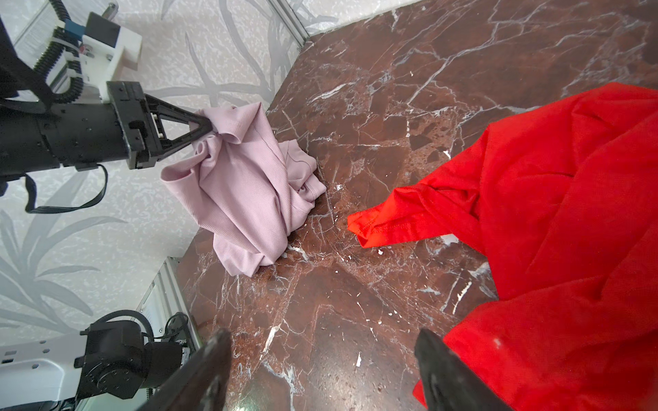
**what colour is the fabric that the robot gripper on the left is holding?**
it's a pale dusty pink.

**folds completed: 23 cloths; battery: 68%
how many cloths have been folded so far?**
23 cloths

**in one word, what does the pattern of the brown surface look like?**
marble

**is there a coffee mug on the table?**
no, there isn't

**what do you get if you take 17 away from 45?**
45 minus 17 is 28.

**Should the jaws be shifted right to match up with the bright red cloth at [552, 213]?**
Yes

